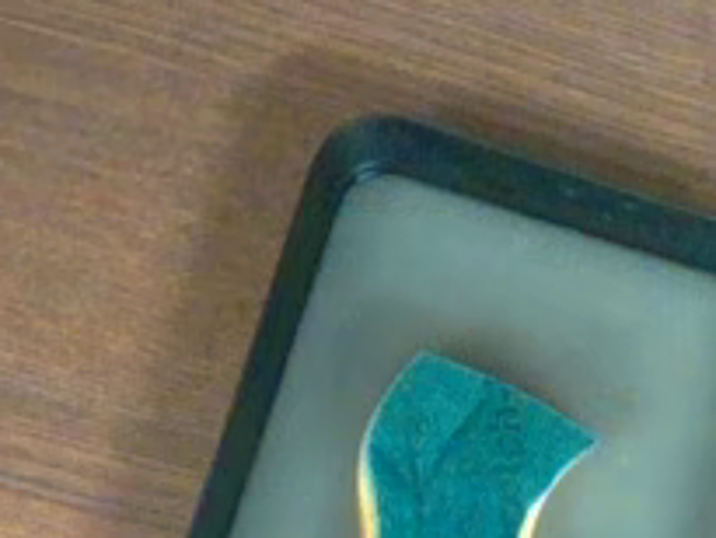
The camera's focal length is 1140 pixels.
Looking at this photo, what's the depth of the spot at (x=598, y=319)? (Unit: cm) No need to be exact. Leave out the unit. 40
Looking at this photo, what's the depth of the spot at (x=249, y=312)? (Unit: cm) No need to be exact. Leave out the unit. 41
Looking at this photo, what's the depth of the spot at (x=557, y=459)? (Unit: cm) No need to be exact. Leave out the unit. 36
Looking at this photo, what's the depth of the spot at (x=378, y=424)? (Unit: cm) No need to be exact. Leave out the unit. 37
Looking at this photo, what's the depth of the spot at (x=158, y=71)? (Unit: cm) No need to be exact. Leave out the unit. 44
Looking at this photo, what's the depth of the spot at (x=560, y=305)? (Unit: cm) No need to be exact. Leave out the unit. 41
